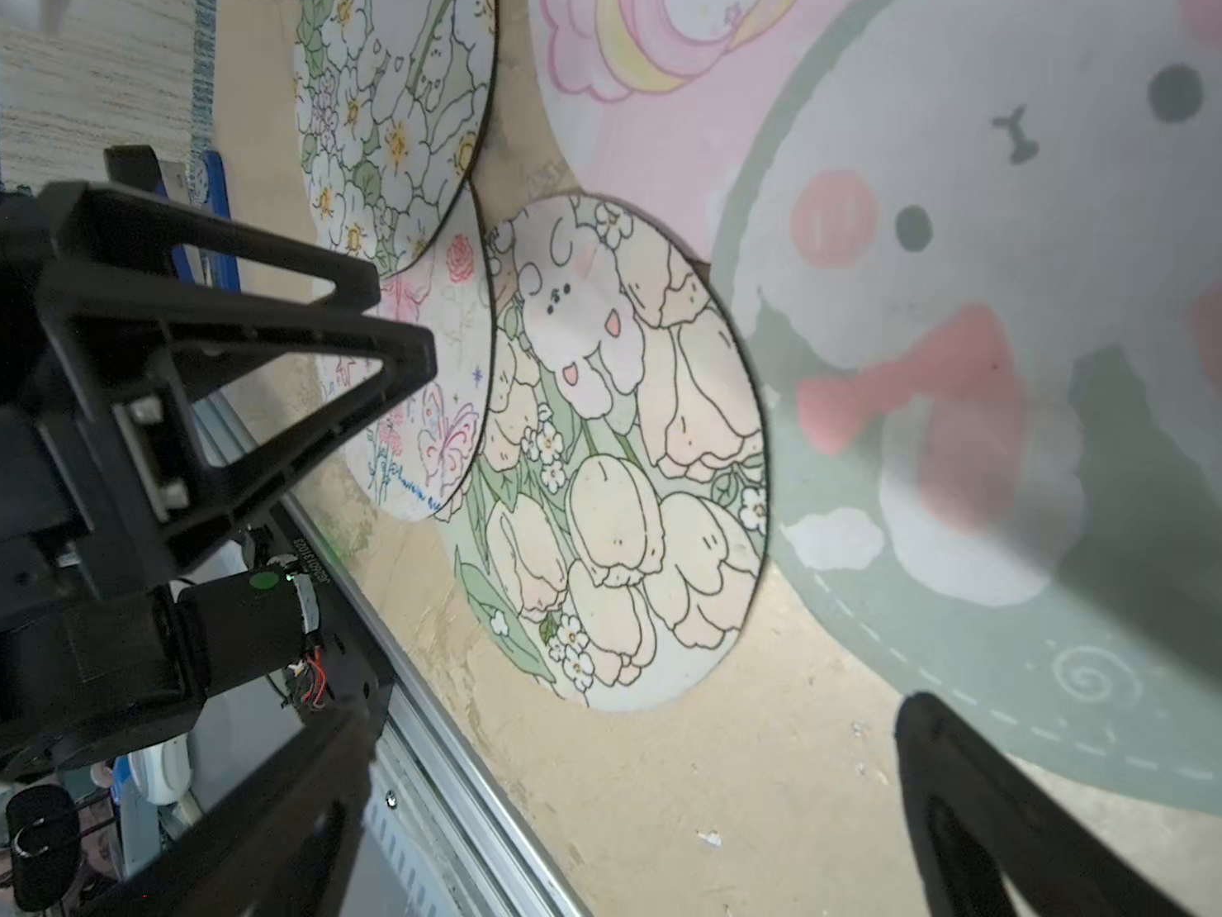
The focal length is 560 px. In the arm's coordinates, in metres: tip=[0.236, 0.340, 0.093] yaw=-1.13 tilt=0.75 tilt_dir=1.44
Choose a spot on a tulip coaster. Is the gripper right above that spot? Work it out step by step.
Tulip coaster: pixel (603, 519)
Spot straight below the gripper: (811, 589)
Error right in the picture ≈ -0.080 m
Error up in the picture ≈ 0.006 m
Picture right, in the arm's axes = (cos(yaw), sin(yaw)) = (cos(-1.13), sin(-1.13)) = (0.427, -0.904)
Picture up, in the arm's axes = (-sin(yaw), cos(yaw)) = (0.904, 0.427)
Move = error right × picture right + error up × picture up = -0.080 × (0.427, -0.904) + 0.006 × (0.904, 0.427) = (-0.029, 0.075) m
Target = tip + move = (0.236, 0.340) + (-0.029, 0.075) = (0.207, 0.415) m
Length of the move = √((-0.029)² + 0.075²) = 0.080 m
Lined up (within 0.02 m)? 0.080 ≥ 0.02, so no
